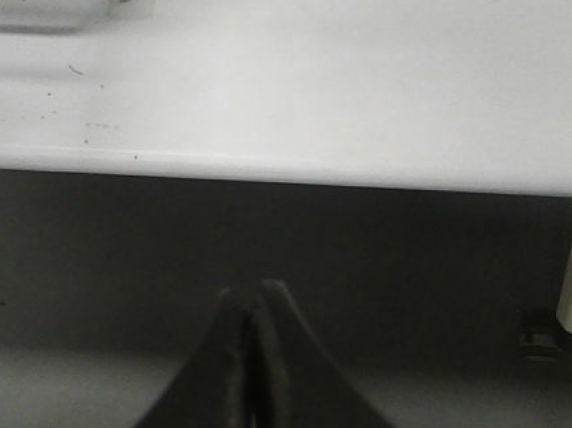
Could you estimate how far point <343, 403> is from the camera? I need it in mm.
Its depth is about 77 mm.
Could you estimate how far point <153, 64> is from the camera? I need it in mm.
Its depth is about 396 mm.
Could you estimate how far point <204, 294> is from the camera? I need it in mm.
Its depth is about 1078 mm.
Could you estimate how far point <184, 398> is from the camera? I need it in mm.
Its depth is about 79 mm.
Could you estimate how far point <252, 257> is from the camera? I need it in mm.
Its depth is about 1095 mm.
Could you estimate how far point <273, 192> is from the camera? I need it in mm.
Its depth is about 1116 mm.
